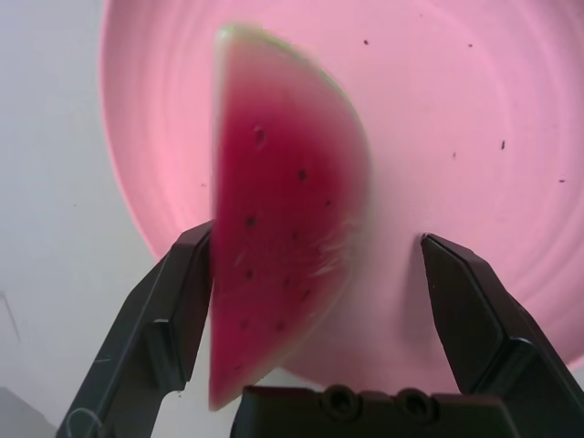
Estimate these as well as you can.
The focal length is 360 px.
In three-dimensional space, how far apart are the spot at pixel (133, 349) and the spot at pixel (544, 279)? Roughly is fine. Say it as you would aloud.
one hundred twenty-five millimetres
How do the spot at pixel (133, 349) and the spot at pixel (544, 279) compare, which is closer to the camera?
the spot at pixel (133, 349)
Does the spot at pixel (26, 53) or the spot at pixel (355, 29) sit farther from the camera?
the spot at pixel (26, 53)
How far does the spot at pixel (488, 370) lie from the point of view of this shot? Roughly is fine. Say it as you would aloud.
eighty-three millimetres
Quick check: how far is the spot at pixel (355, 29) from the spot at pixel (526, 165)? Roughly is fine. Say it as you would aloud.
sixty-eight millimetres
